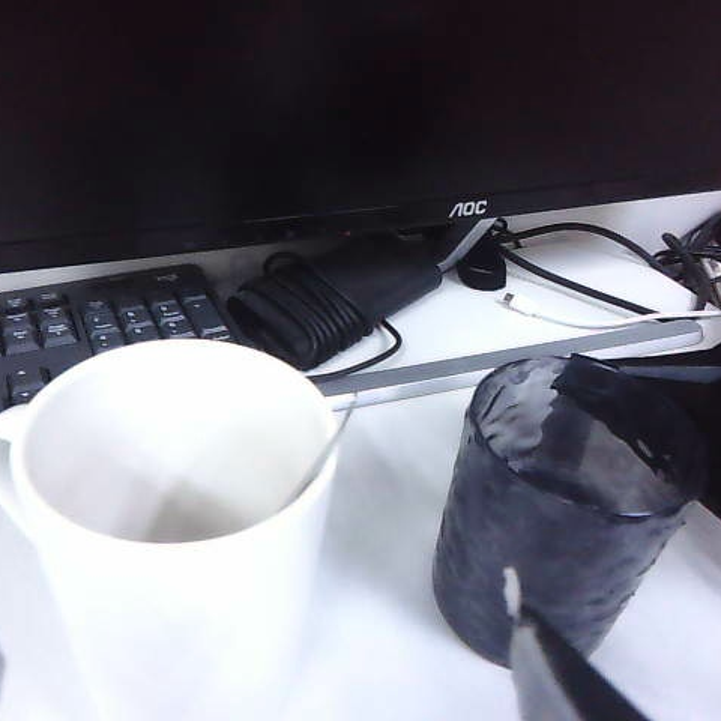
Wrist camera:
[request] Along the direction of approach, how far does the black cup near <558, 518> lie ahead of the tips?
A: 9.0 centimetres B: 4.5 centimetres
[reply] A
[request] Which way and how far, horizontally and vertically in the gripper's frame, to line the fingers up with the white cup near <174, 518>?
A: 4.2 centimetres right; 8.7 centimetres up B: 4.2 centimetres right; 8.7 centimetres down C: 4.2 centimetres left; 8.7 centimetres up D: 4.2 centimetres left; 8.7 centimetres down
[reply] D
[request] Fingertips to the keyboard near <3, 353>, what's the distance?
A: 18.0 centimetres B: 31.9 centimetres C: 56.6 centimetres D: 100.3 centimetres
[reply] B
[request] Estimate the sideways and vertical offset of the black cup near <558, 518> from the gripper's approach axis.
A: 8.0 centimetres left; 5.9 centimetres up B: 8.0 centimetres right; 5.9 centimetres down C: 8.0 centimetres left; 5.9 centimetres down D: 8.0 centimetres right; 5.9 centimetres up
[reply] B
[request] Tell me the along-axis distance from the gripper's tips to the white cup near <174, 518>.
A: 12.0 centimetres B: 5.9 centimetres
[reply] A
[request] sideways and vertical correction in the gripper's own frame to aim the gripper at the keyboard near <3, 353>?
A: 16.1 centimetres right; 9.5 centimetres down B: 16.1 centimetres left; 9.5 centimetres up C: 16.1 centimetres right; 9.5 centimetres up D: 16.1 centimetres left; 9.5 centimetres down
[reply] D
